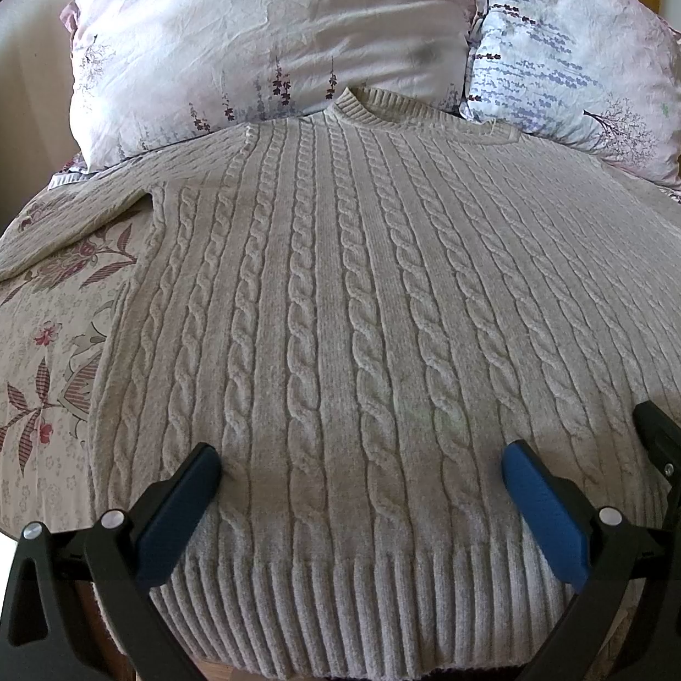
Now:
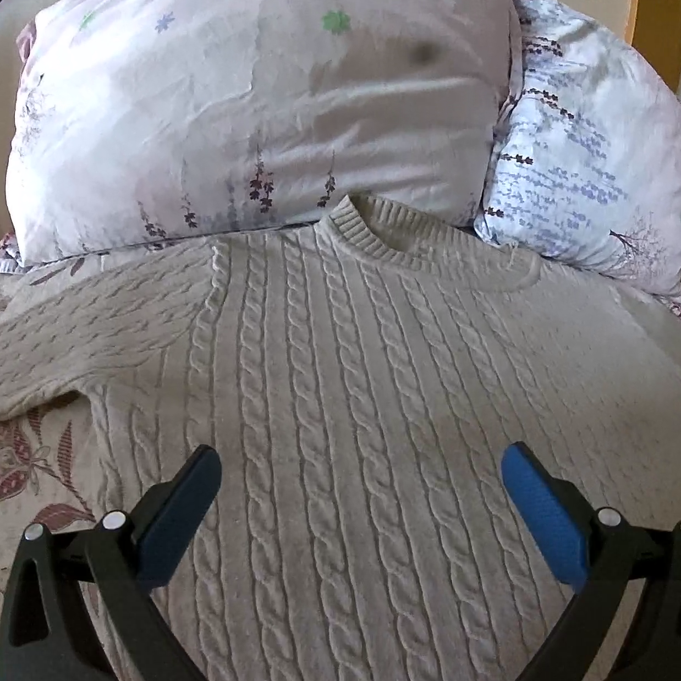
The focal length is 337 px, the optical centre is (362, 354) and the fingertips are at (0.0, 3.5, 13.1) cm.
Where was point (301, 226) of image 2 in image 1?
[314, 113]
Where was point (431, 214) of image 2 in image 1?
[417, 98]
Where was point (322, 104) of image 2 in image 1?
[319, 25]
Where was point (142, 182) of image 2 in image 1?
[192, 88]
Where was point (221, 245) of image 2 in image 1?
[253, 125]
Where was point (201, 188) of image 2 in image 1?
[236, 89]
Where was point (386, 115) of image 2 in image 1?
[370, 29]
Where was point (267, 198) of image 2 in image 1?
[286, 93]
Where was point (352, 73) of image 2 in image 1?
[340, 3]
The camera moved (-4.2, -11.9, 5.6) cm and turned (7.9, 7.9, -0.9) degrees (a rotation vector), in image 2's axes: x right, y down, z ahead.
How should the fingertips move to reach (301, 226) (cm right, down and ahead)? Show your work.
Match in image 1: (314, 113)
Lens distortion: too large to triangulate
Estimated depth ≈ 27.8 cm
Right of the camera ≈ -5.4 cm
Down from the camera ≈ -11.2 cm
From the fingertips = (right, down, depth) − fingertips = (-5.4, -11.2, 27.8) − (0.0, 3.5, 13.1) = (-5.4, -14.7, 14.7) cm
Would the fingertips close on that exact spot? no
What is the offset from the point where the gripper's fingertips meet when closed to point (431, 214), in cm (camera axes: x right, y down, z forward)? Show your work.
Match in image 1: (417, 98)
Lens distortion: too large to triangulate
Estimated depth ≈ 29.3 cm
Right of the camera ≈ 6.5 cm
Down from the camera ≈ -13.1 cm
From the fingertips = (right, down, depth) − fingertips = (6.5, -13.1, 29.3) − (0.0, 3.5, 13.1) = (6.5, -16.6, 16.2) cm
Would the fingertips close on that exact spot? no
